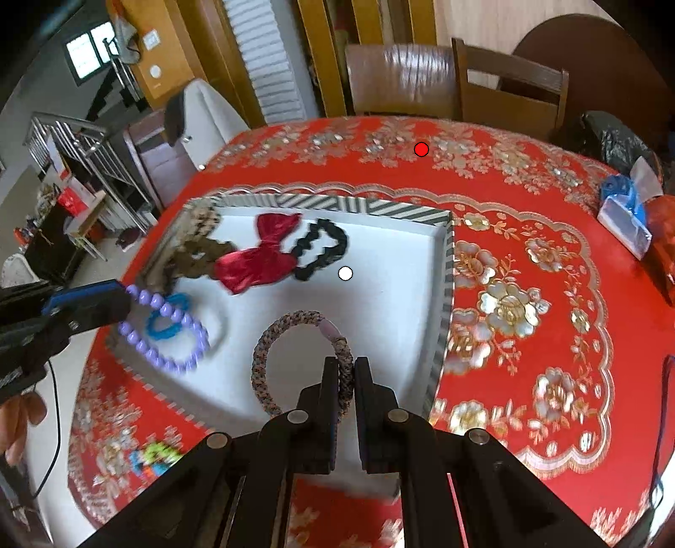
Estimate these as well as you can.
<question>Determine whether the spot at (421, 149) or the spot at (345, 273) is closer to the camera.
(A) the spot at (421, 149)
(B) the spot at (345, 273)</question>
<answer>B</answer>
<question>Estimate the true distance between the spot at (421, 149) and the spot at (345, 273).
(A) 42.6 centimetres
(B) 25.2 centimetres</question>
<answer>B</answer>
